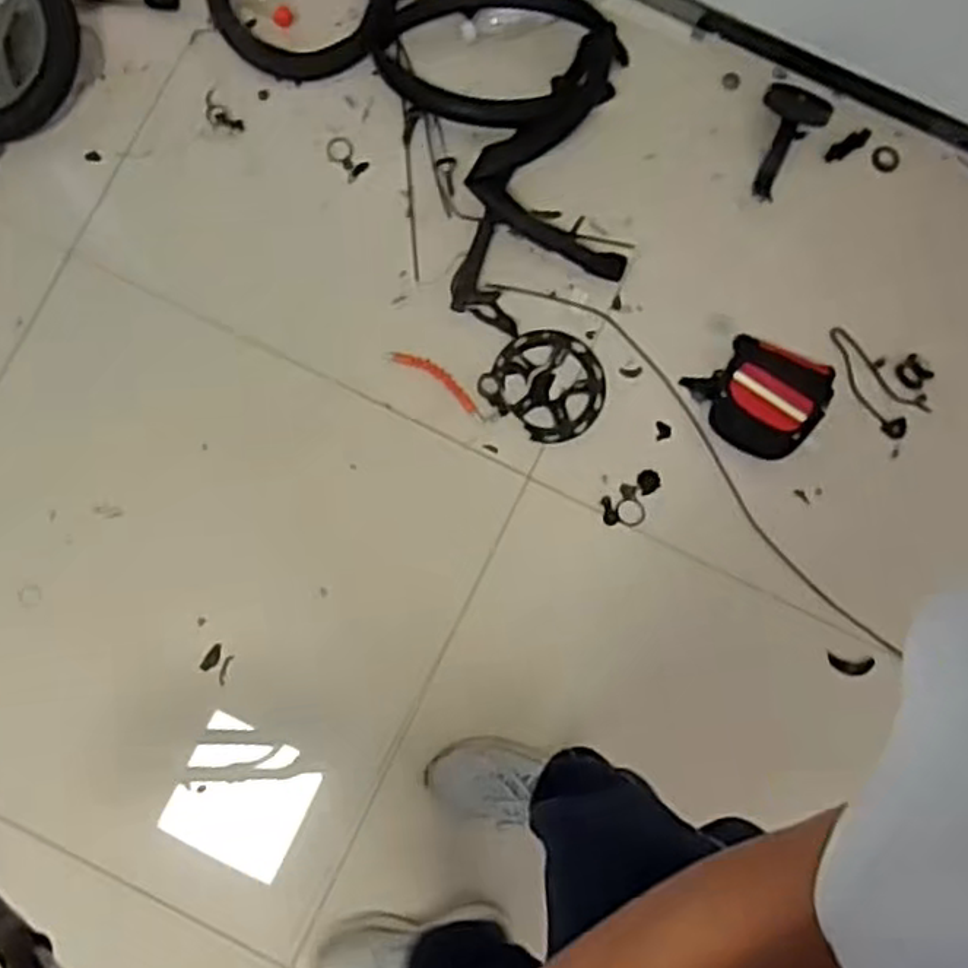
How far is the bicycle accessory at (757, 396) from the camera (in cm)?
139.4
